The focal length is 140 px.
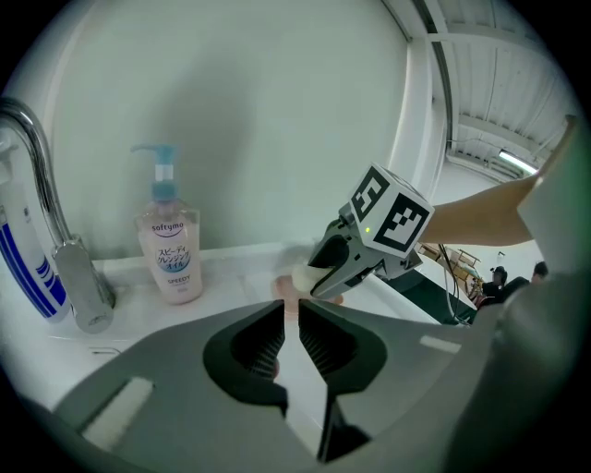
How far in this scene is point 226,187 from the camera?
34.6cm

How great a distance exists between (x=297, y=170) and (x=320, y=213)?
0.251 m

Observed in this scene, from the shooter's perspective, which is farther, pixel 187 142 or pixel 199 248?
pixel 199 248

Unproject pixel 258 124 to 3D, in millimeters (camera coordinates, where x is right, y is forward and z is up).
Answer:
(-96, 312, 299)

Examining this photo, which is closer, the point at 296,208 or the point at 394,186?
the point at 394,186

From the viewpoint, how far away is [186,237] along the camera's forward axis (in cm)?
12.6

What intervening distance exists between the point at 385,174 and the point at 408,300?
289 millimetres

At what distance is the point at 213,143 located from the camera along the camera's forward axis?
27.5cm

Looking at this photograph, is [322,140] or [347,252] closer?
[347,252]

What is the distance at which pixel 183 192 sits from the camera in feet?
0.917

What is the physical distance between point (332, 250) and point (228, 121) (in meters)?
0.382

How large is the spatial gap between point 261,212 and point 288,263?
0.228 m

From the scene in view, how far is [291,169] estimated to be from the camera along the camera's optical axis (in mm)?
445

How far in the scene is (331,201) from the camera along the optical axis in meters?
0.653

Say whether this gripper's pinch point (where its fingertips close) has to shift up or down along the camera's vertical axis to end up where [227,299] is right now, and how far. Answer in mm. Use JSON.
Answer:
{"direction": "down", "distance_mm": 44}

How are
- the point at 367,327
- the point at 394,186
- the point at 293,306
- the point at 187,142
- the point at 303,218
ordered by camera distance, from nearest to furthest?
the point at 367,327 < the point at 394,186 < the point at 293,306 < the point at 187,142 < the point at 303,218

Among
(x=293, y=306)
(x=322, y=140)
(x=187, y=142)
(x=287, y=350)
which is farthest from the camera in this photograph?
(x=322, y=140)

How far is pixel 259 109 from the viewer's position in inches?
11.47

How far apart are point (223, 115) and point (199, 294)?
1.263 feet

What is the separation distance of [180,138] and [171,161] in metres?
0.241

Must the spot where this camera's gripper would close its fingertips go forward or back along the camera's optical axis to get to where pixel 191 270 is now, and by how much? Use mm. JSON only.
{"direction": "forward", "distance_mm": 33}

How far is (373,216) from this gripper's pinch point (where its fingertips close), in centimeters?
10.0

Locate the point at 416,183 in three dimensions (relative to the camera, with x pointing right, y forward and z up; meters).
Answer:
(0.963, 0.844, 0.405)

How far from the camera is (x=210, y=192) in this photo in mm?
324

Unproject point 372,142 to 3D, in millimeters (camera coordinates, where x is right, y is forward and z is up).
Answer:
(443, 639, 520)

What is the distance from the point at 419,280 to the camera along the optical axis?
71.0 cm

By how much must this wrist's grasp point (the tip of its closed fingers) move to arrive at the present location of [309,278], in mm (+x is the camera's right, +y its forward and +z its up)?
(18, 107, -16)
